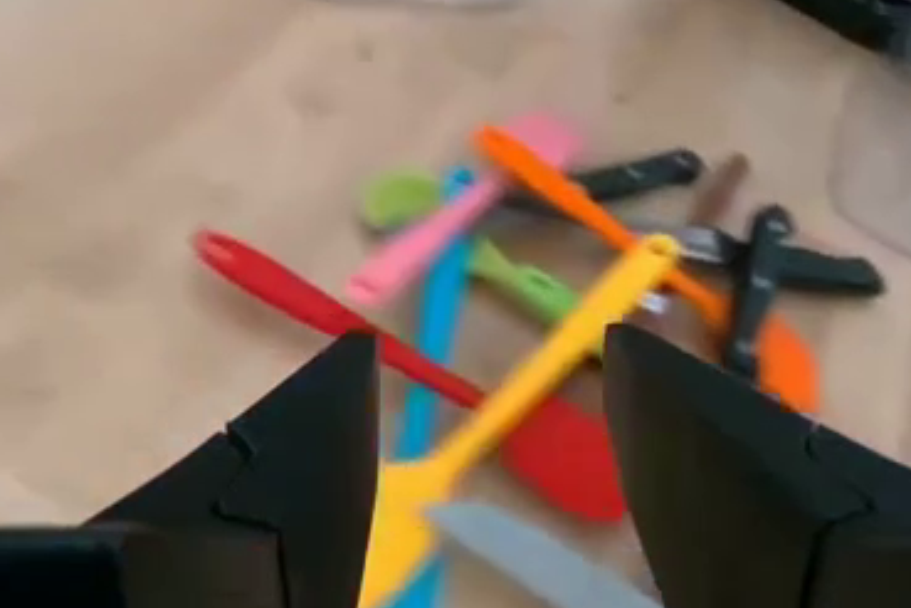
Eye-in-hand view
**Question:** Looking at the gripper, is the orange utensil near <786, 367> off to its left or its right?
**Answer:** For the orange utensil near <786, 367>, it's right.

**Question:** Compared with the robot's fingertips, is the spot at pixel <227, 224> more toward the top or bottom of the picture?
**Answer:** The spot at pixel <227, 224> is closer to the top edge than the robot's fingertips.

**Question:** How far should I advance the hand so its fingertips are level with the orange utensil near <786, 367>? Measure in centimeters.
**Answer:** Something like 24.1 centimeters.

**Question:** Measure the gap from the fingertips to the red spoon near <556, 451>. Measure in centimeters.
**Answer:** roughly 22.7 centimeters

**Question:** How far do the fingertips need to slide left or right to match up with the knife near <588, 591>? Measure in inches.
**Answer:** Maybe 2.2 inches right.

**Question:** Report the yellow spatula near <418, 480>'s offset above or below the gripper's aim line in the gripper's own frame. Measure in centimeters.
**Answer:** Go 14.0 centimeters down.

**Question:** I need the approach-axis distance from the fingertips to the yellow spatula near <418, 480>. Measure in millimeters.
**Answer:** It's 149 millimeters.

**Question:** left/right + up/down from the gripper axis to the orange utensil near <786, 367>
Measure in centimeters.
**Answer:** The gripper should go 17.0 centimeters right and 14.6 centimeters down.

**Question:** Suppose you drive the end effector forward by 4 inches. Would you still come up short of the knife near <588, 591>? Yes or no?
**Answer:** yes

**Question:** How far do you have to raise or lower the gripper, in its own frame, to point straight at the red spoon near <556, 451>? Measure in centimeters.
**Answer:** The TCP, moving up or down in the end effector's frame to center on the red spoon near <556, 451>, needs to go 14.2 centimeters down.

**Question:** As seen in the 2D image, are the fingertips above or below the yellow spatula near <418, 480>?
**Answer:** In the 2D image, the fingertips are above the yellow spatula near <418, 480>.

